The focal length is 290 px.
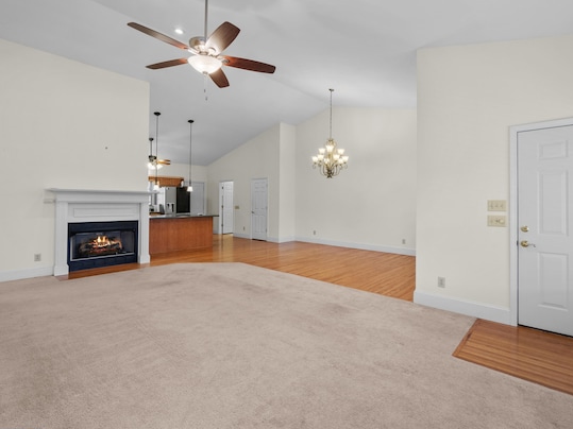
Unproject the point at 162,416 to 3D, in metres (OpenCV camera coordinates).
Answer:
(-0.74, 1.22, 1.90)

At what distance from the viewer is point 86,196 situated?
5630 millimetres

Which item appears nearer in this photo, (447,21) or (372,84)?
(447,21)

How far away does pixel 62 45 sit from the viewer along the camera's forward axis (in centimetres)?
492

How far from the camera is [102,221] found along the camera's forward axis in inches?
234

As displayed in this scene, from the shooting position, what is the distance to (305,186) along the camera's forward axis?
926 centimetres

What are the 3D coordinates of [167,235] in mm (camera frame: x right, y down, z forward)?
(-3014, 512, 7820)

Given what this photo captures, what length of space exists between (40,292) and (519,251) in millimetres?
6131

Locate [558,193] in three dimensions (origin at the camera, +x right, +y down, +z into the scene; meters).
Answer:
(2.76, -0.21, 2.79)

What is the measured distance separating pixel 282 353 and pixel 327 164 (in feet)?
18.4

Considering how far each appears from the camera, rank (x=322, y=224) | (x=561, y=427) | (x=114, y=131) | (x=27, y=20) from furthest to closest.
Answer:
(x=322, y=224)
(x=114, y=131)
(x=27, y=20)
(x=561, y=427)

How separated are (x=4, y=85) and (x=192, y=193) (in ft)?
23.3

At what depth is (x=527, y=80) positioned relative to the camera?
9.41 ft

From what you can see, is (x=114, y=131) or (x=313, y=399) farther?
(x=114, y=131)

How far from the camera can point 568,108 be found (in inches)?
105

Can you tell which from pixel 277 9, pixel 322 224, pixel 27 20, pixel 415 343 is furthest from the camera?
pixel 322 224

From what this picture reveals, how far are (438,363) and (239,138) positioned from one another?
8737mm

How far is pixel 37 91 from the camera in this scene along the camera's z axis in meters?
5.12

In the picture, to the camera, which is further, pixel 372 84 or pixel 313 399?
pixel 372 84

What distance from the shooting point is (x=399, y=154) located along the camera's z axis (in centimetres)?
717

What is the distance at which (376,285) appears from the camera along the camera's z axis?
4.65m

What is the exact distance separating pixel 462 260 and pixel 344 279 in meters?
1.99

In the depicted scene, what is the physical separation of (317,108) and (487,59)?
5.57 meters
